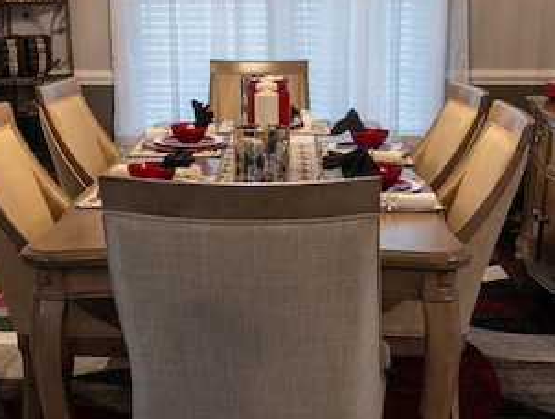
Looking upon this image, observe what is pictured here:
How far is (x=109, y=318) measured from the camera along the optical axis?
212cm

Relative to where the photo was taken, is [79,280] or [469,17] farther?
[469,17]

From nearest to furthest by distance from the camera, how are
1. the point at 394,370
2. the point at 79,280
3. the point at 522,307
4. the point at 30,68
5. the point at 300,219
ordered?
the point at 300,219 < the point at 79,280 < the point at 394,370 < the point at 522,307 < the point at 30,68

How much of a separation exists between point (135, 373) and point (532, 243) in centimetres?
268

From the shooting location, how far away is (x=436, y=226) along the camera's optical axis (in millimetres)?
2047

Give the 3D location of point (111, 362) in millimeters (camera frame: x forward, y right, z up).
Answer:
(3156, -627, -580)

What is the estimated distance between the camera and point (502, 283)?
3983mm

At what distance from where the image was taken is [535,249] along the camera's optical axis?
381 centimetres

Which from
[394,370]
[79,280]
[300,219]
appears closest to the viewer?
[300,219]

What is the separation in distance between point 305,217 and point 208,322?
278 millimetres

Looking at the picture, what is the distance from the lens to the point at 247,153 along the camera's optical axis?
7.60ft

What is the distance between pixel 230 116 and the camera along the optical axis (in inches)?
157

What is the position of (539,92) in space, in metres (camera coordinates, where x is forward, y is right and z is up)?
(4.69, 1.45, 0.64)

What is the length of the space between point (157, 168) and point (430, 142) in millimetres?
1157

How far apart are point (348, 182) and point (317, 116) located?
3251 mm

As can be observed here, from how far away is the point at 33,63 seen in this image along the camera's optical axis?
4441 mm

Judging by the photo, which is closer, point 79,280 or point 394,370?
point 79,280

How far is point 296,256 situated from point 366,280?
143 millimetres

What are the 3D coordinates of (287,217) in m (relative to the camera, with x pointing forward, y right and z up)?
(1.42, 0.02, -0.01)

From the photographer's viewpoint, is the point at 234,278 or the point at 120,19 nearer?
the point at 234,278

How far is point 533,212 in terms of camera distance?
3863 millimetres

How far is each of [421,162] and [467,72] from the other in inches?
60.8

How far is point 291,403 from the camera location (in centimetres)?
160
